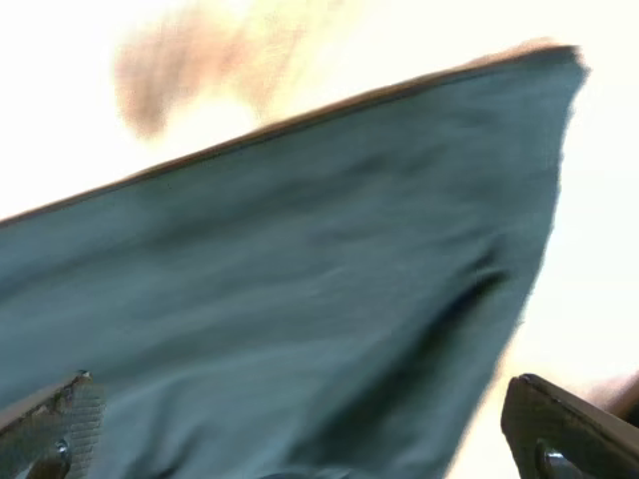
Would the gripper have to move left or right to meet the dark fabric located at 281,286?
Left.
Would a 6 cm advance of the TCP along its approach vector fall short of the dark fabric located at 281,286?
Yes.
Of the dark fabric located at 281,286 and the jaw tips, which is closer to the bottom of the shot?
The jaw tips.
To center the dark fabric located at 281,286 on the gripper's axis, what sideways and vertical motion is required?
Left 1.1 cm and down 4.5 cm.
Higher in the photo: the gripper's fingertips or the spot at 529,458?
The gripper's fingertips.
